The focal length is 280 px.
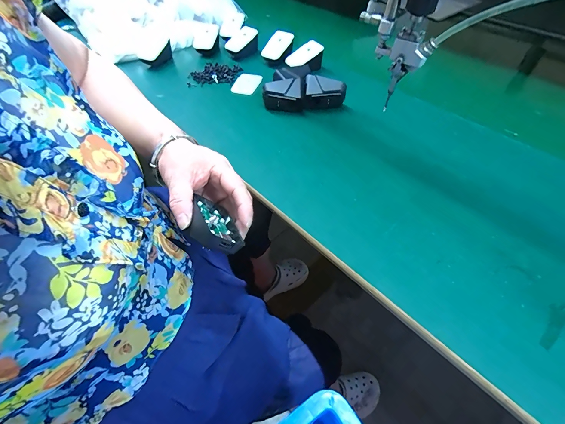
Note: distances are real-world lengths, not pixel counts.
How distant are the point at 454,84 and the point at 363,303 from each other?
118.7 centimetres

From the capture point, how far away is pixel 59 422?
0.281m

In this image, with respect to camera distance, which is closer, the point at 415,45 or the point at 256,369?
the point at 415,45

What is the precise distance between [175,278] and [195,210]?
132 mm

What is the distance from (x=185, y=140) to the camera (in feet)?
0.997

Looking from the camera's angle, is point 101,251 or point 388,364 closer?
point 101,251

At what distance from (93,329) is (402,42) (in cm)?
38.5

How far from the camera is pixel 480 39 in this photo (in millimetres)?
1322

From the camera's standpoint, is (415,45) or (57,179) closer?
(57,179)

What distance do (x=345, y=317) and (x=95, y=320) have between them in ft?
3.017

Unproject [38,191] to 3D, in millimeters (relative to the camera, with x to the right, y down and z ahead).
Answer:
(-164, -14, 190)

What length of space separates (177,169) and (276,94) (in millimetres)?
246

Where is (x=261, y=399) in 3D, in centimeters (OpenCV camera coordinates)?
(-3.2, 28.1, 42.5)

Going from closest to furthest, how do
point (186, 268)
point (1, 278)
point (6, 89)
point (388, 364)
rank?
point (1, 278), point (6, 89), point (186, 268), point (388, 364)

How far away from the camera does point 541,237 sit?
1.042ft

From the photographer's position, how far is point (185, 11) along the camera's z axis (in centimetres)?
64.1

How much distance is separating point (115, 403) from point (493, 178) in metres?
0.537

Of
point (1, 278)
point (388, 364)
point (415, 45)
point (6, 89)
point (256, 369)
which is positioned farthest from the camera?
point (388, 364)

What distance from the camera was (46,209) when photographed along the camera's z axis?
19.5cm

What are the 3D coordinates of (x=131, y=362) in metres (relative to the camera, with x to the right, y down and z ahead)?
(-0.165, 0.165, 0.310)

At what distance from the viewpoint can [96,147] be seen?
0.242 meters

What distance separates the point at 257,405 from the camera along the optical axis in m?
0.424

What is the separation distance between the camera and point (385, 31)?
30.0 cm
